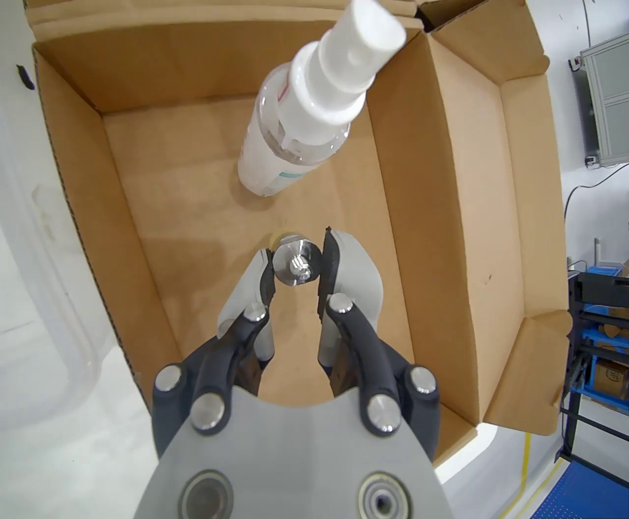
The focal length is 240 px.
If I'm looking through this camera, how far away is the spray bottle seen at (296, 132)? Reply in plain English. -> It's 8.4 cm away.
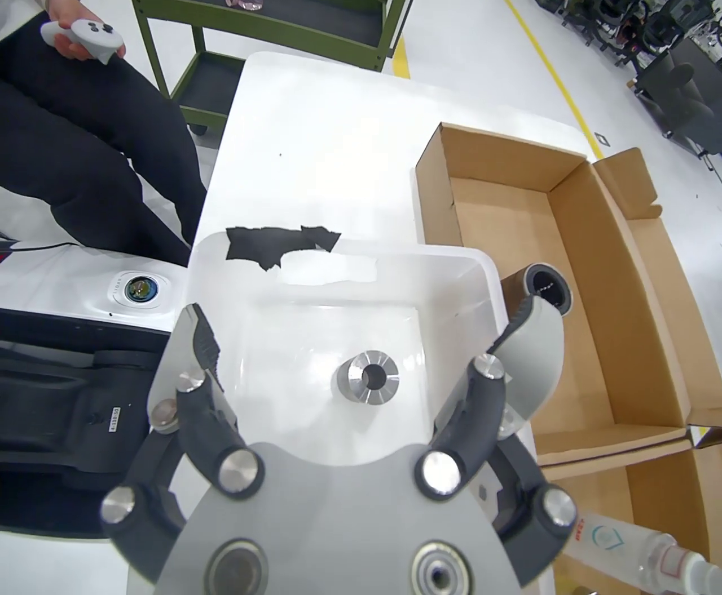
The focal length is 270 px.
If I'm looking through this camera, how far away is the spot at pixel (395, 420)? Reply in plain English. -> It's 23.2 cm away.
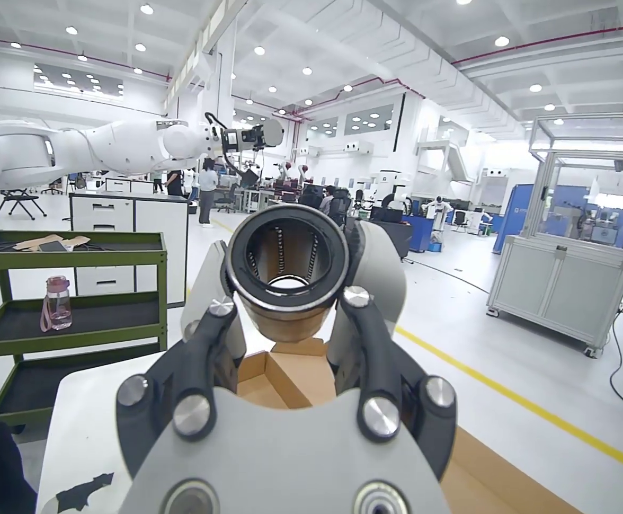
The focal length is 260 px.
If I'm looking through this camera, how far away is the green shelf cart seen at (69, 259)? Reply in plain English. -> It's 77.3 cm away.
